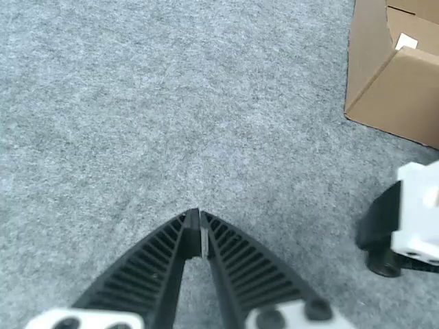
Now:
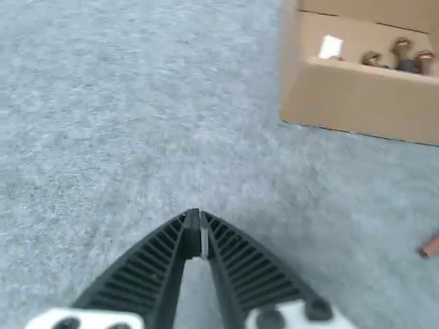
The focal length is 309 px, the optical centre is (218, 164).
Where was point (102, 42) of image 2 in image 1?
out of view
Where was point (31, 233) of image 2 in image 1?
[56, 192]
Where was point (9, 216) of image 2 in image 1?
[34, 169]
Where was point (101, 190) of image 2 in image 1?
[137, 158]
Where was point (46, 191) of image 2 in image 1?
[78, 149]
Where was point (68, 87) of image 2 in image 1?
[116, 41]
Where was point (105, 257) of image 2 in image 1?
[133, 235]
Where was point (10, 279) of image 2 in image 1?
[25, 240]
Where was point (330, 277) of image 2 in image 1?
[385, 305]
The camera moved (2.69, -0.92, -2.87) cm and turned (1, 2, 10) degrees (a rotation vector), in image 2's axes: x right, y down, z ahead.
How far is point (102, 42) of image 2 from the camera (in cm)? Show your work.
In image 1: out of view, so can't triangulate
Estimated depth ≈ 30.2 cm
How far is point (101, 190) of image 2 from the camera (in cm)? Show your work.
In image 1: (137, 158)
Lens distortion: small
With the camera's turn undone = (137, 158) rotated by (-1, -2, -10) degrees = (126, 179)
Disparity in x = 126 - 101 = 25 px
Pixels from centre = 126 - 218 = -92 px
Depth = (focal length * move right - pixels from centre * move ahead) / disparity = (309 * 2.69 - (-92) * (-2.87)) / 25 = (831.21 - 264.04) / 25 = 567.17 / 25 = 22.7 cm
